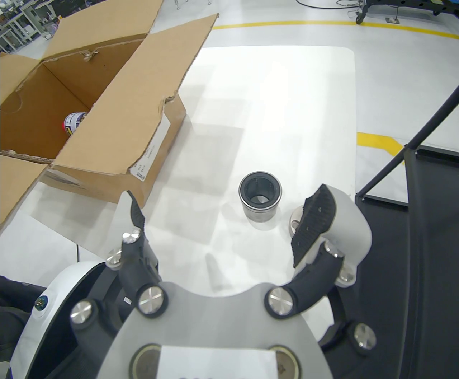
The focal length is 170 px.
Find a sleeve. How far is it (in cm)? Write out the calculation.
Position in the image: (260, 209)
Endpoints: (239, 187), (278, 204)
Span in pixels = √((278 − 239)² + (204 − 187)²) = 43 px
True span ≈ 5.1 cm
Distance = focal length × true span / span in pixels = 170 × 5.1 / 43 = 20.2 cm
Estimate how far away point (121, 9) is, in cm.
27.8
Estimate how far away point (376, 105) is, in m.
1.04
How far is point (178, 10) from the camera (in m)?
2.54
